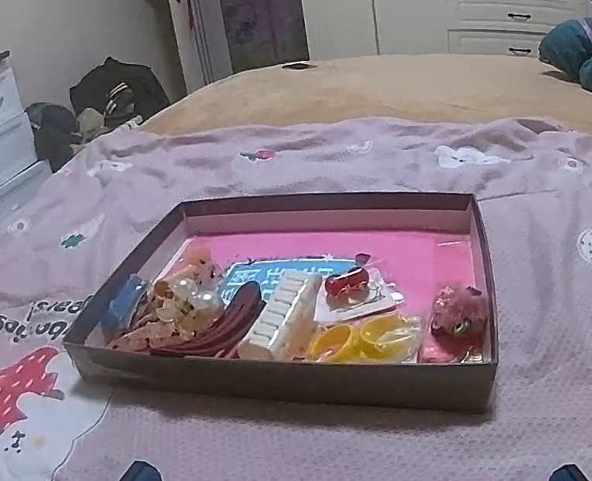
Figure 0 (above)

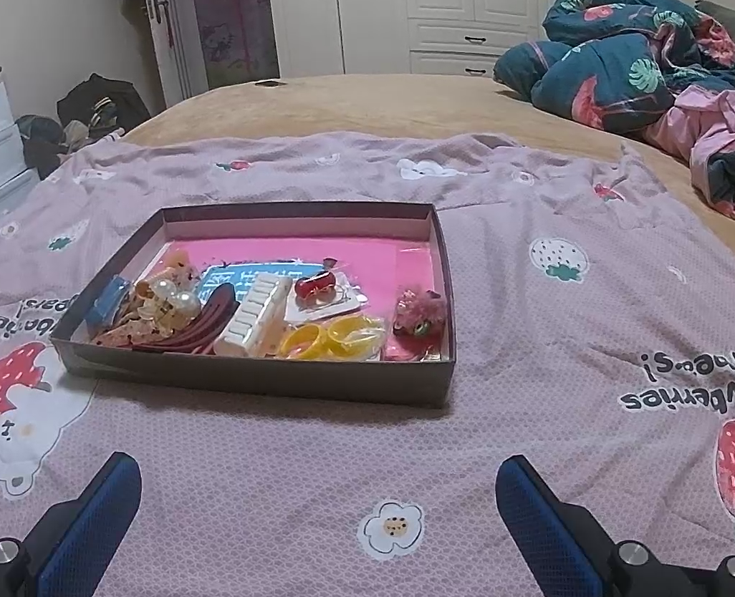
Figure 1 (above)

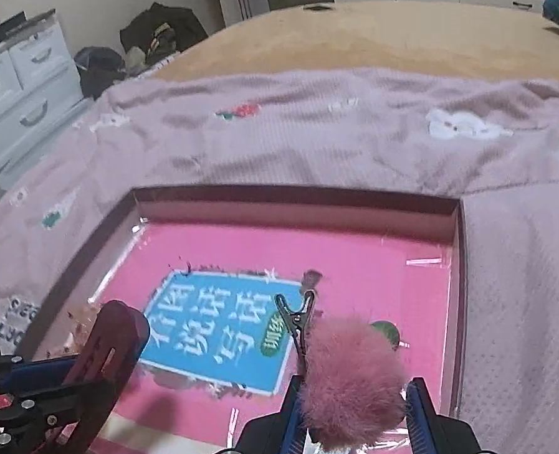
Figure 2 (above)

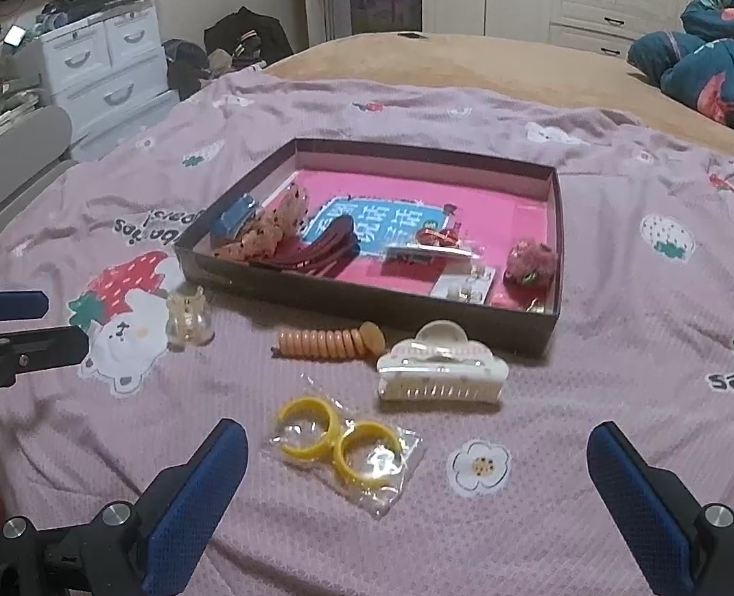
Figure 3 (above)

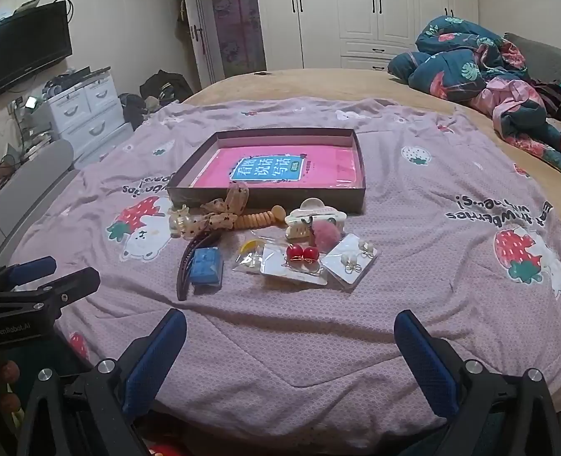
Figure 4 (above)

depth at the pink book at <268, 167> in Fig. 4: 18 in
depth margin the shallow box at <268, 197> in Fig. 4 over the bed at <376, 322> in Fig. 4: 6 in
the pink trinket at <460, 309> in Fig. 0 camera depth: 12 in
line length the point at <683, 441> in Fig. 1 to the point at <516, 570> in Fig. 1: 6 in
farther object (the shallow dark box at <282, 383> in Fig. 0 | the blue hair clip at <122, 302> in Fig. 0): the blue hair clip
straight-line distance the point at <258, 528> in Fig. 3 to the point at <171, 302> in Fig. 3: 7 in
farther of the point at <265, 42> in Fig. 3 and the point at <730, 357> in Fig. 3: the point at <265, 42> in Fig. 3
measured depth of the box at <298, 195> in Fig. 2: 12 in
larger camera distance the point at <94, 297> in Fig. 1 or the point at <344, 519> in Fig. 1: the point at <94, 297> in Fig. 1
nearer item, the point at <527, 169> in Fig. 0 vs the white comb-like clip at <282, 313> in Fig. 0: the white comb-like clip at <282, 313> in Fig. 0
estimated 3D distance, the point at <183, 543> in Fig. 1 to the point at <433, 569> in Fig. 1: 5 in
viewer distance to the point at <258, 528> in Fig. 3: 7 in
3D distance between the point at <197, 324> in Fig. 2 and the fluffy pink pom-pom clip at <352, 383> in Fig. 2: 7 in
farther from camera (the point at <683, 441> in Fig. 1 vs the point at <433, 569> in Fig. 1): the point at <683, 441> in Fig. 1
